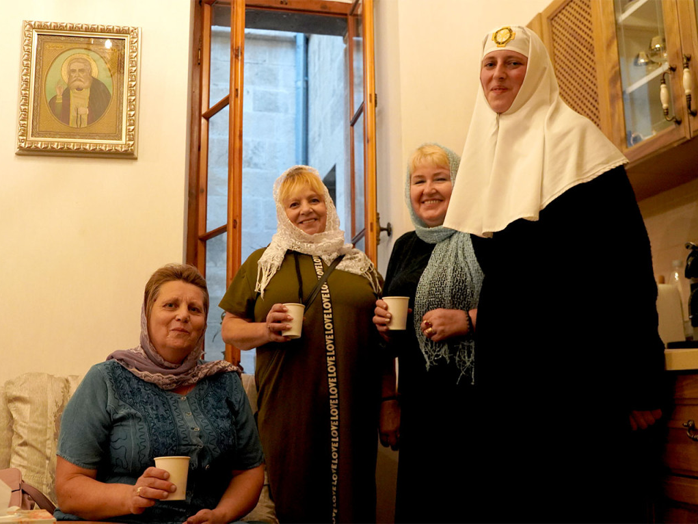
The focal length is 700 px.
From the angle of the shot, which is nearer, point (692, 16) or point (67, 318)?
point (692, 16)

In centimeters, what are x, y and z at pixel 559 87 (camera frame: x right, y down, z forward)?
(86, -72, 295)

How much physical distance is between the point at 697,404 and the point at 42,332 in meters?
2.32

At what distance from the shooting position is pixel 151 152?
2992 mm

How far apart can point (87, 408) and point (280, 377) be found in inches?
25.9

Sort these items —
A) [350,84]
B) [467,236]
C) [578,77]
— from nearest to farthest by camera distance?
[467,236] → [578,77] → [350,84]

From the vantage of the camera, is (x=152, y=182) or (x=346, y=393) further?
(x=152, y=182)

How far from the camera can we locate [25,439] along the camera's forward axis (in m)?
2.08

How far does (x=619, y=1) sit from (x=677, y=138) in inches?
24.0

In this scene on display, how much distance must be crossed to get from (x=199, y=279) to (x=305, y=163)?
3.47 meters

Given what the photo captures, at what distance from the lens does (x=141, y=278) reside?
114 inches

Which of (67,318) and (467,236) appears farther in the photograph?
(67,318)

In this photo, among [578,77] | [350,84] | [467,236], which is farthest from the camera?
[350,84]

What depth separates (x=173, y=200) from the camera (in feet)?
9.74

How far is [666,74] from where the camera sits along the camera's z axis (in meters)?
2.30

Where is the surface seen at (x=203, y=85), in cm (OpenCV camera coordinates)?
(-70, -85, 333)

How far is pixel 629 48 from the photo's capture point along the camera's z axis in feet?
8.16

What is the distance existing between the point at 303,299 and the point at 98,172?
133cm

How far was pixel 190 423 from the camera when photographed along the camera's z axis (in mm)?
1634

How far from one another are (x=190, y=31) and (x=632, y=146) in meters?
1.92

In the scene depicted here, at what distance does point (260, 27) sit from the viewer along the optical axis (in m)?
3.60

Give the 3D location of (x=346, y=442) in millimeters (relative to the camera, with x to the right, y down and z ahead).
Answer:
(-9, 520, 2024)

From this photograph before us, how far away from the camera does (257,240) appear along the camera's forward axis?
346cm
